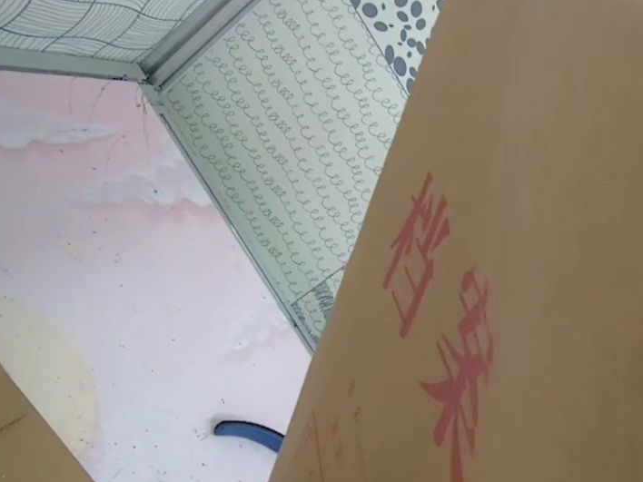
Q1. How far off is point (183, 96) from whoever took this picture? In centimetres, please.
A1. I'd say 92.1 cm.

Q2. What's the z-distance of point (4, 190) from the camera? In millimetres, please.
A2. 611 mm from the camera.

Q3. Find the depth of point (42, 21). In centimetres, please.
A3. Roughly 72.2 cm from the viewpoint.

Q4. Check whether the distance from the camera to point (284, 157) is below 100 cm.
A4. yep

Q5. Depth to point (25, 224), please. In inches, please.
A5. Approximately 23.9 in.

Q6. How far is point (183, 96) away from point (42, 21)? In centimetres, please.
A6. approx 22.1 cm

